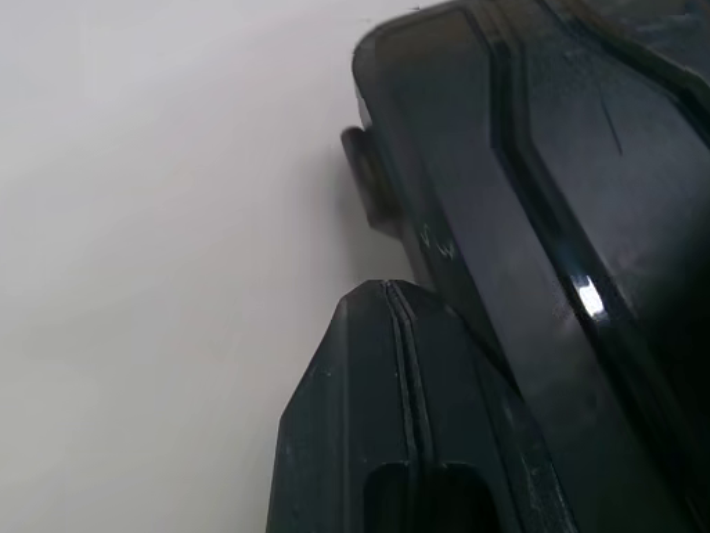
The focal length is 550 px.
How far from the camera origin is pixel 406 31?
4.49 inches

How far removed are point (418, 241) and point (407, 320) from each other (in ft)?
0.056

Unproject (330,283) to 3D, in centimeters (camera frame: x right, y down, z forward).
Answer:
(-0.6, 0.4, 12.6)

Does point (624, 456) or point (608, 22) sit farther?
point (608, 22)

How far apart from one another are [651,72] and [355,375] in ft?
0.263

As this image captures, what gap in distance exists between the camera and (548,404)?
74mm

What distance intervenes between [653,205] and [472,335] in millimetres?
37

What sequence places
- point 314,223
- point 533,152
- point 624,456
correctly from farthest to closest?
point 314,223 > point 533,152 > point 624,456

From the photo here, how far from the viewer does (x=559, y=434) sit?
72 mm

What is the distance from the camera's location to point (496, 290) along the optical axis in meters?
0.082

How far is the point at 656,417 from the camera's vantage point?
0.073 m

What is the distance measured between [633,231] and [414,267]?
36 mm

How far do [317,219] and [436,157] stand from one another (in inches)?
1.77

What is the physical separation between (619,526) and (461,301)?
0.115 ft

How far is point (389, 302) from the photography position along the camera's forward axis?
0.086m

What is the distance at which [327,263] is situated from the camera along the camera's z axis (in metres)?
0.128

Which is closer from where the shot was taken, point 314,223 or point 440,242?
point 440,242

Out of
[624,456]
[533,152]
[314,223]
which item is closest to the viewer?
[624,456]

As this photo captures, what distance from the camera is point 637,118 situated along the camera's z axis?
96 millimetres

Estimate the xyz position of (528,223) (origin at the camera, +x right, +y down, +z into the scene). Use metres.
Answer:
(0.027, -0.007, 0.088)

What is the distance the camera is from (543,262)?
8.4 centimetres

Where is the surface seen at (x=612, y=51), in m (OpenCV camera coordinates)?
(0.049, -0.041, 0.104)

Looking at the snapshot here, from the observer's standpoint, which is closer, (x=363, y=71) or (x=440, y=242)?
(x=440, y=242)
